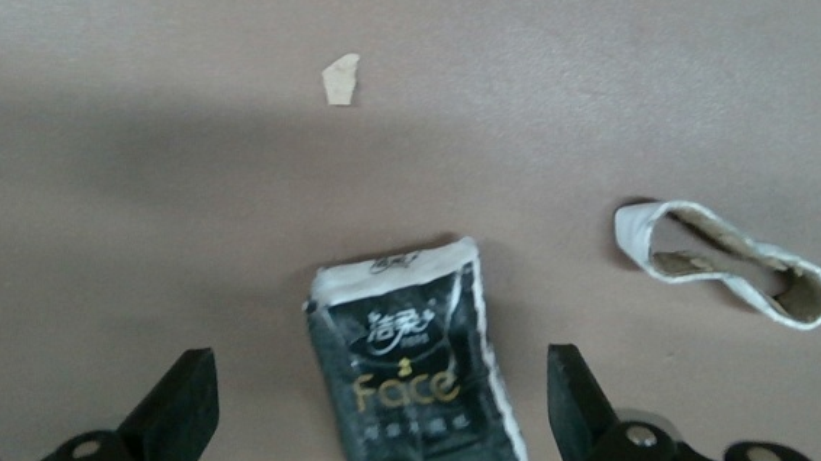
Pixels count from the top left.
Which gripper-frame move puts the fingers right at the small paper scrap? 1.6 centimeters to the left, 8.1 centimeters up, 3.4 centimeters forward
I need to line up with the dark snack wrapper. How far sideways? 0.8 centimeters to the right
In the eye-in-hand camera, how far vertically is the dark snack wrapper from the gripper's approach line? 0.7 centimeters down
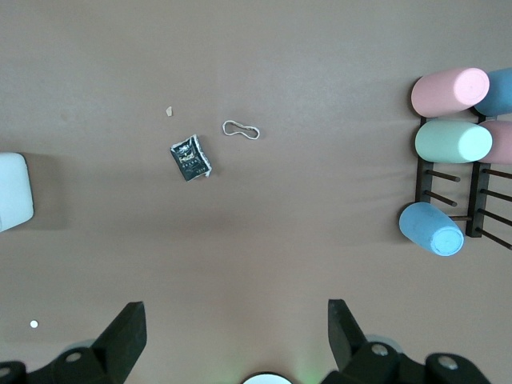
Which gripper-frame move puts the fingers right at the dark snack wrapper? 11.1 centimeters to the left, 7.7 centimeters up, 42.4 centimeters forward
